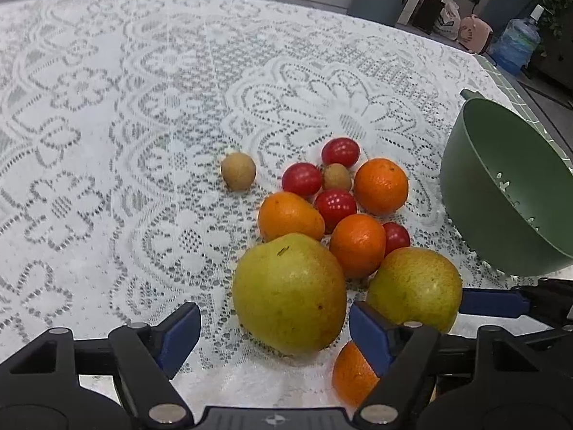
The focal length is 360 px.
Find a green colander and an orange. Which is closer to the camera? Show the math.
Green colander: pixel (520, 235), depth ≈ 23.1 cm
Orange: pixel (381, 185), depth ≈ 27.1 cm
Compare the depths: 23.1 < 27.1
Answer: green colander
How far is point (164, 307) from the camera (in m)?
0.208
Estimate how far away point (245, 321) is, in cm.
18.9
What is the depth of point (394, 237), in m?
0.255
